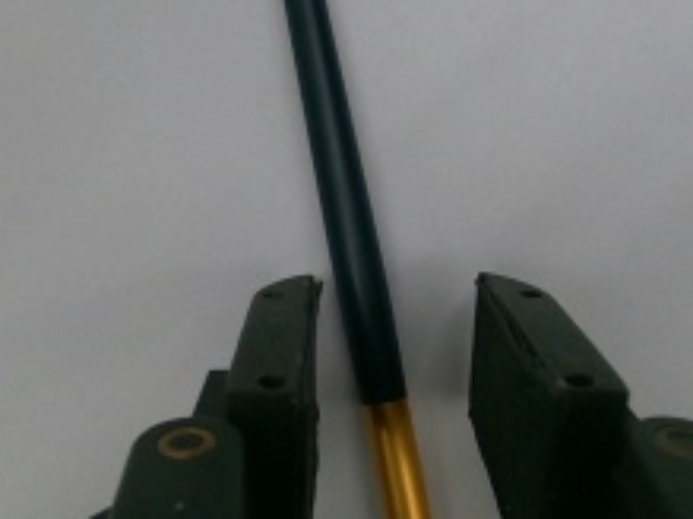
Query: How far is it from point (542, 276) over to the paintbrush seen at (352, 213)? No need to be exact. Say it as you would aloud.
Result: Three centimetres
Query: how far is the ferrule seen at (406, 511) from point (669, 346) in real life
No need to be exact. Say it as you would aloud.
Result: Five centimetres
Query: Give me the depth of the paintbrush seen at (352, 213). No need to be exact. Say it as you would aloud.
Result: Eleven centimetres
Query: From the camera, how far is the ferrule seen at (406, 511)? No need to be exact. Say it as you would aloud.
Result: Eleven centimetres
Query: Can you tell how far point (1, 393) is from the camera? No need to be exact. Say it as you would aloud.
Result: Eleven centimetres
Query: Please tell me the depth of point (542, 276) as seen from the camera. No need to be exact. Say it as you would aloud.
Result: Eleven centimetres
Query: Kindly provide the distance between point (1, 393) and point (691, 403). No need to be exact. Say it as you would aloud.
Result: Twelve centimetres
